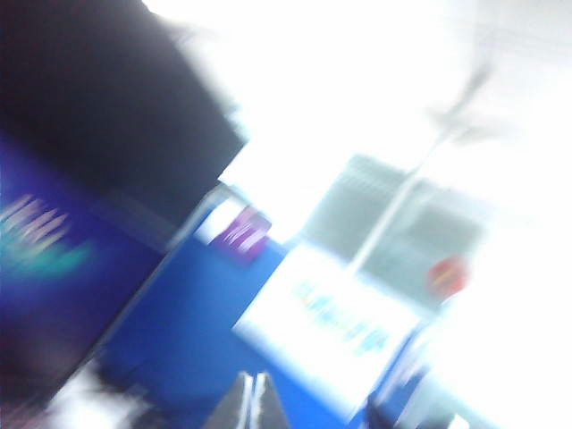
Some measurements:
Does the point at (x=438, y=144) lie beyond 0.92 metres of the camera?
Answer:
Yes
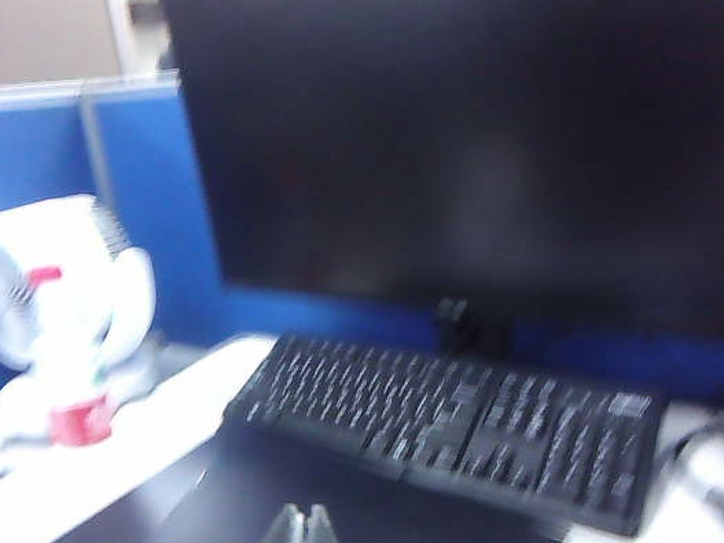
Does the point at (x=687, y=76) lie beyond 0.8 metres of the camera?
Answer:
No
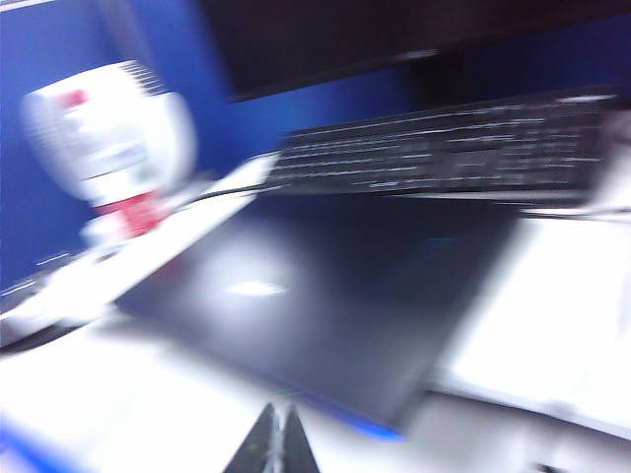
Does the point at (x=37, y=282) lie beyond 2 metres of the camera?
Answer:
No
